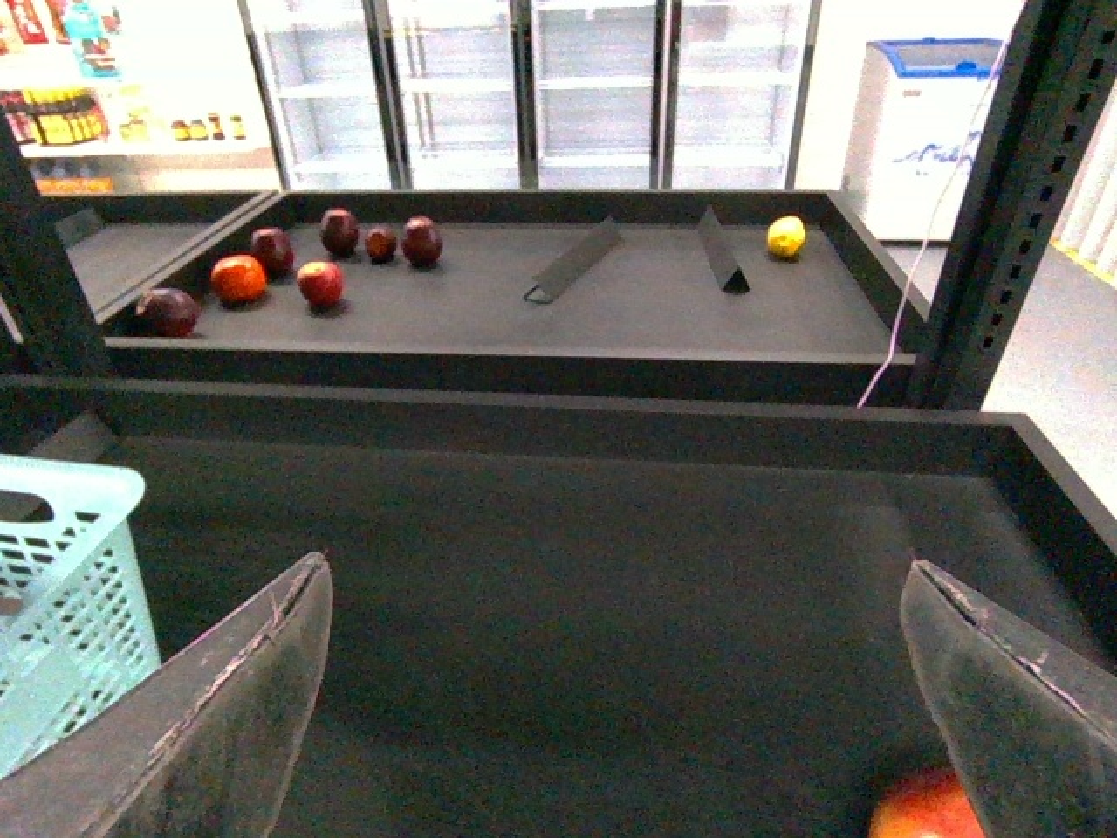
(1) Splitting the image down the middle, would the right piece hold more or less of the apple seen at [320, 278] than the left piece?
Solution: less
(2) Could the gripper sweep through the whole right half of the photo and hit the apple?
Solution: no
